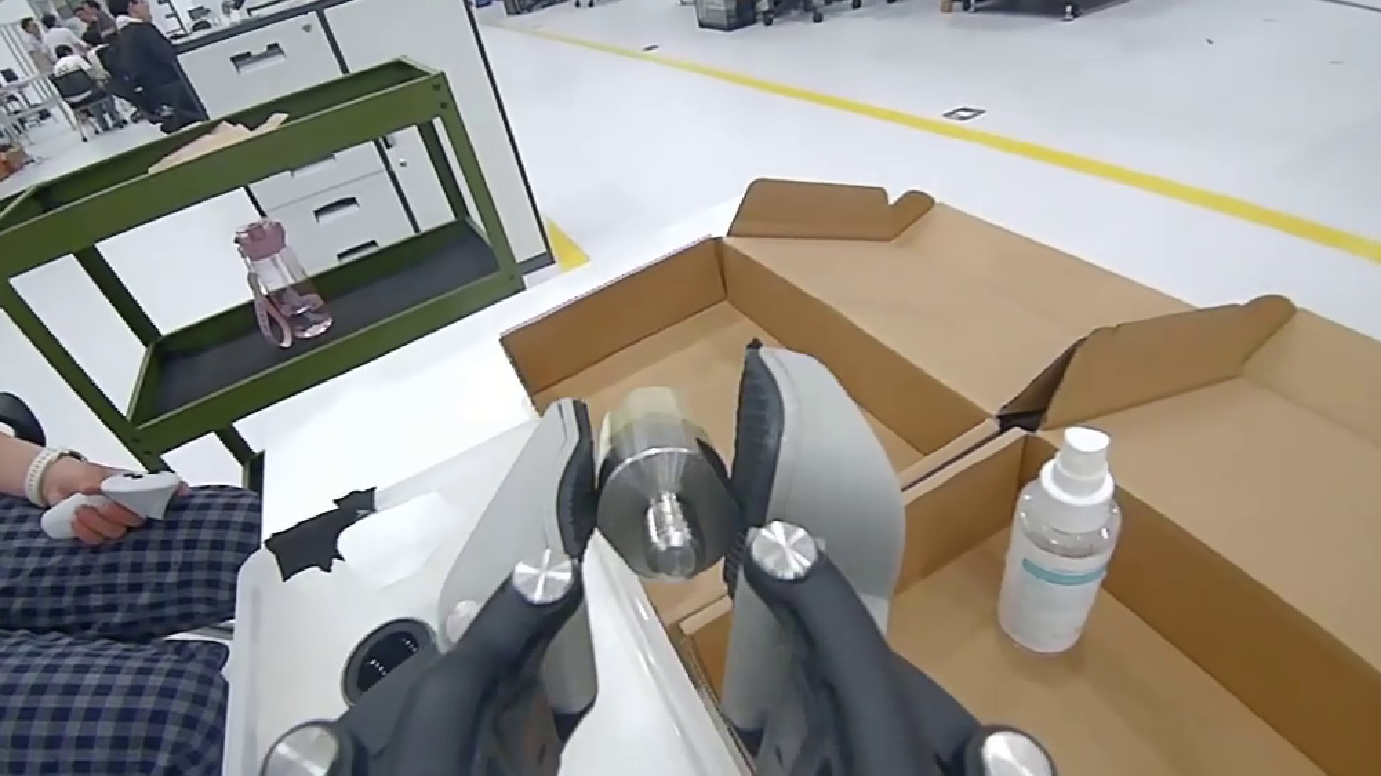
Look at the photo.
<question>From this photo, how wide is the bottle?</question>
<answer>0.040 metres</answer>
<question>Check which of the bottle and the green cart is farther from the camera.</question>
<answer>the green cart</answer>
